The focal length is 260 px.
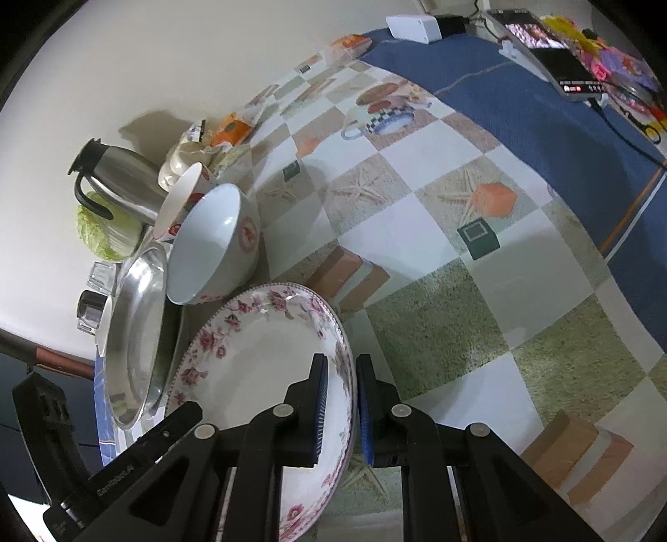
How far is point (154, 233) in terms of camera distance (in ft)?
0.898

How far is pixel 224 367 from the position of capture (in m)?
0.189

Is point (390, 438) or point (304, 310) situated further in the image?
point (304, 310)

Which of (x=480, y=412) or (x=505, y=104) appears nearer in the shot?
(x=480, y=412)

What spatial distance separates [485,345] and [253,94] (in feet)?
2.010

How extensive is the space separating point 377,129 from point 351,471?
10.80 inches

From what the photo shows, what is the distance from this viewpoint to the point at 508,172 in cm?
13.8

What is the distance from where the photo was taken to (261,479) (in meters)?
0.045

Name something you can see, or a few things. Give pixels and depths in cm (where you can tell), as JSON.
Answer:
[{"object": "phone", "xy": [542, 49]}, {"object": "steel jug", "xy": [120, 182]}, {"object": "desk", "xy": [417, 232], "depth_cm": 15.9}]

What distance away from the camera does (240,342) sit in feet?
0.623

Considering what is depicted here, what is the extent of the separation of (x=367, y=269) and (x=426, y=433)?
0.117m

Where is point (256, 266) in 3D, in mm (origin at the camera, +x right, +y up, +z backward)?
(-66, 4, -215)

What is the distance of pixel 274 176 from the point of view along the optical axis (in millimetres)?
271

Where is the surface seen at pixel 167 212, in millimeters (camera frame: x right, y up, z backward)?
(-235, 88, -303)

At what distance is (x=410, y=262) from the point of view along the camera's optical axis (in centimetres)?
15.4

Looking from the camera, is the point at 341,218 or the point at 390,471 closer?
the point at 390,471

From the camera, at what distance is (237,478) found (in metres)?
0.044

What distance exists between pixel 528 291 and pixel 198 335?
23.9cm
